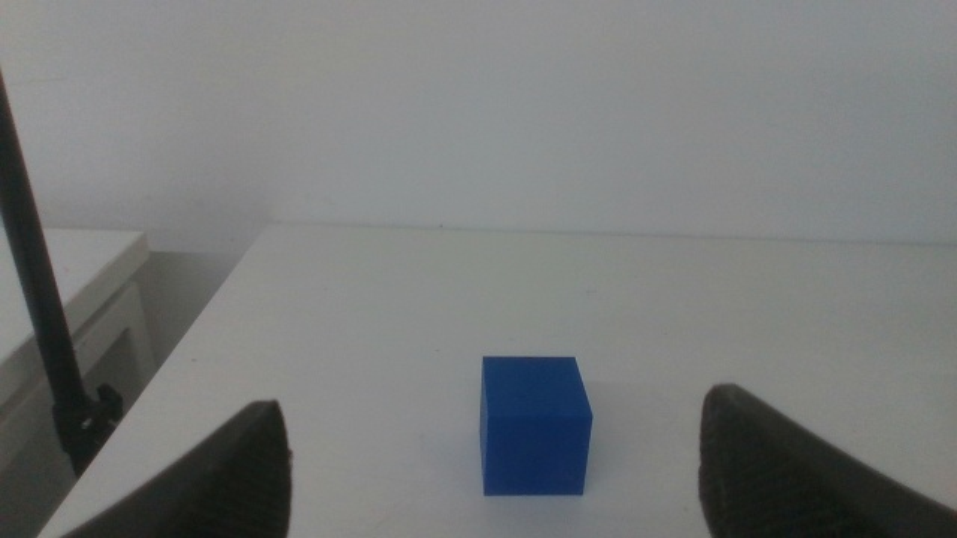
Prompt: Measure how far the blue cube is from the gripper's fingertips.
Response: 8.1 in

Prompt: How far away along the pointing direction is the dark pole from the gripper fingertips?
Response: 12.2 in

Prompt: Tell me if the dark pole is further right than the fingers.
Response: No

